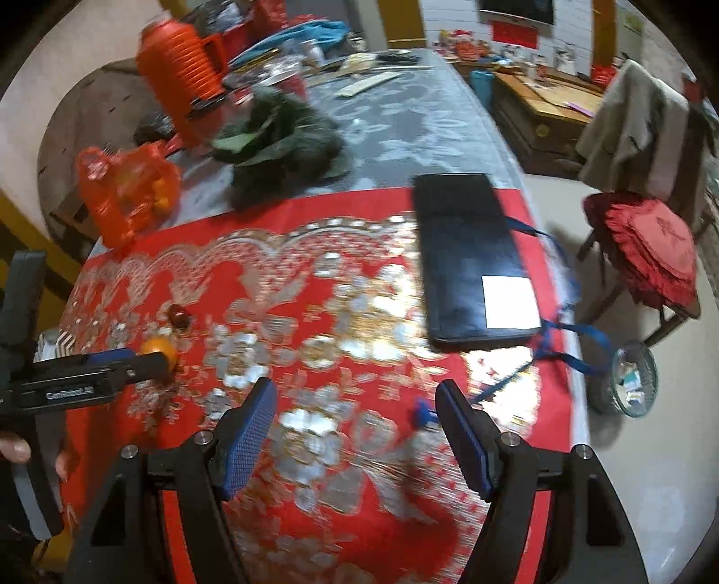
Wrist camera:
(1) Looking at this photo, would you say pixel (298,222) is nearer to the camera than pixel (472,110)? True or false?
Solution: true
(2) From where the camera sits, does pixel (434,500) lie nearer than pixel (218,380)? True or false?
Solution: true
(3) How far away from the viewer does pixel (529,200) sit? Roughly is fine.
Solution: 8 inches
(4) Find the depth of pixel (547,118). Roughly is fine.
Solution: 34 inches
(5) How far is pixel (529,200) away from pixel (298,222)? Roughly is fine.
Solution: 9 inches
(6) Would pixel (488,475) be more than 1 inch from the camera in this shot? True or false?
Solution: true
